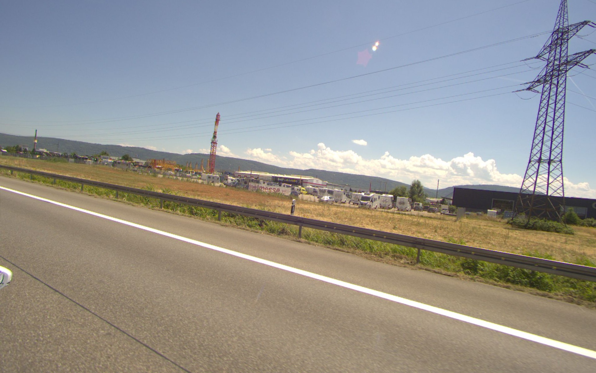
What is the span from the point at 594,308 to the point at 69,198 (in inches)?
751

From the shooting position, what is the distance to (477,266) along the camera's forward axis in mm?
9835

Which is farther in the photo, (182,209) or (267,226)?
(182,209)

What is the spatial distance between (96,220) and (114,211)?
105 inches

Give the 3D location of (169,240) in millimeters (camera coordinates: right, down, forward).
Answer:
(-3230, 1093, 7620)

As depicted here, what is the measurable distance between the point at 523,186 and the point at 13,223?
205ft

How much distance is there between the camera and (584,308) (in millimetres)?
6257

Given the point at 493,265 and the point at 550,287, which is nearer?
the point at 550,287

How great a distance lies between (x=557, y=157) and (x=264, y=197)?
4666 cm

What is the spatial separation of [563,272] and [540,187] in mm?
55647

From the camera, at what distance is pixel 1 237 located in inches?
229

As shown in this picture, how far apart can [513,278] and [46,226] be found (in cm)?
1261

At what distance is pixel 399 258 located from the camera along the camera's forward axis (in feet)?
29.9

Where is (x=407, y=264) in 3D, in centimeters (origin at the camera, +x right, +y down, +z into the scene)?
(299, 186, 851)

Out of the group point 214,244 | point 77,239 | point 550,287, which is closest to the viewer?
point 77,239

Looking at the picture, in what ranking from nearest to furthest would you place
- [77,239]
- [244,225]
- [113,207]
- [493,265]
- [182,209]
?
[77,239], [493,265], [244,225], [113,207], [182,209]

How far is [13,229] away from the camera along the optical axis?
657 centimetres

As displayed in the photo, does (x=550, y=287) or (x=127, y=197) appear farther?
(x=127, y=197)

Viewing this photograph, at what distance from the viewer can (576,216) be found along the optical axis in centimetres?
7797

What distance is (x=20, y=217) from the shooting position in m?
8.15

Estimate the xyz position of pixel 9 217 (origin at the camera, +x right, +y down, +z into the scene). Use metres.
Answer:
(-7.52, 0.55, 7.94)

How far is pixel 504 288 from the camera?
708 centimetres

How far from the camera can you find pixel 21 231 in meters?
6.56
